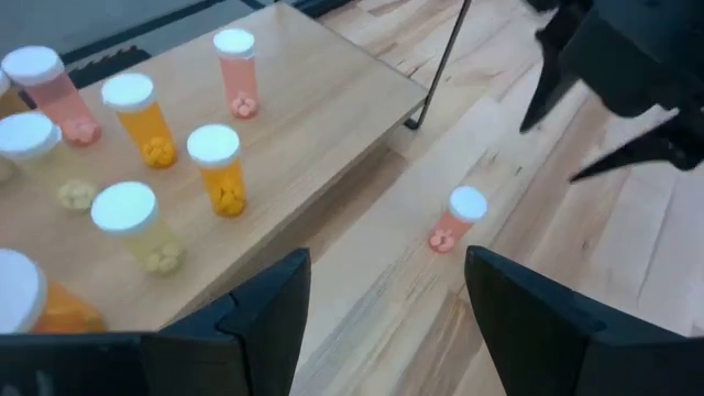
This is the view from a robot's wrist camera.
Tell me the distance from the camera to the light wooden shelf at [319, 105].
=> 30.2 cm.
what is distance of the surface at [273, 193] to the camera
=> 24.7 cm.
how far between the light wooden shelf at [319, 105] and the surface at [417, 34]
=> 24.5 cm.
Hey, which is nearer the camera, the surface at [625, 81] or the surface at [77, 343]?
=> The surface at [77, 343].
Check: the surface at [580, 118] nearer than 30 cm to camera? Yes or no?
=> No.
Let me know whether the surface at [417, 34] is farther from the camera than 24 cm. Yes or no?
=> Yes.
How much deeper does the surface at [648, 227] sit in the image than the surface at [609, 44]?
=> 18.1 cm.
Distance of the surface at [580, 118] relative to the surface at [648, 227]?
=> 14.8 cm.
